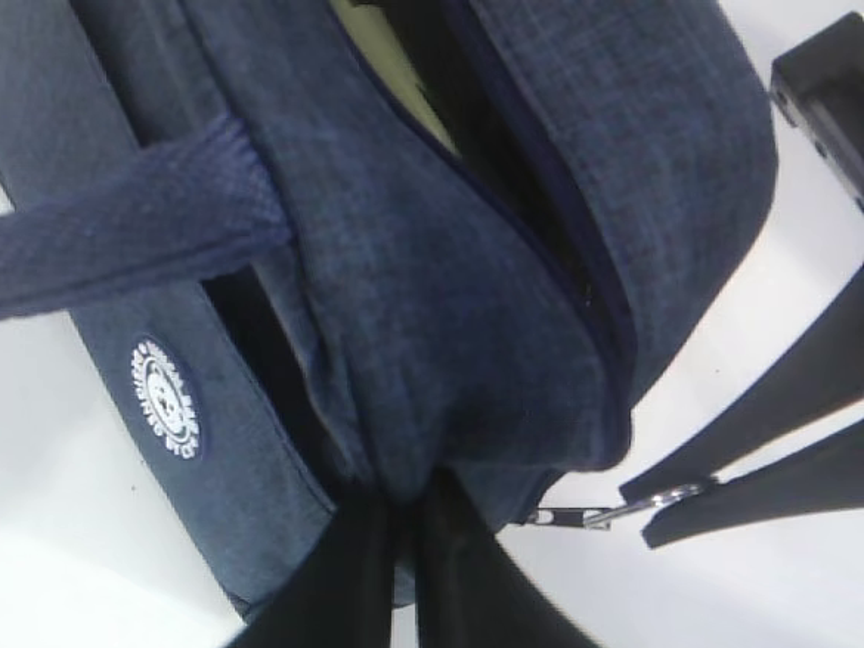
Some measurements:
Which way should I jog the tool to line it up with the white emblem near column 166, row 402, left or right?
left
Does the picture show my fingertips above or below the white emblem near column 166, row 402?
below
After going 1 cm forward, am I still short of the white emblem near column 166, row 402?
yes
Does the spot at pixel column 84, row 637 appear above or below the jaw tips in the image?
below
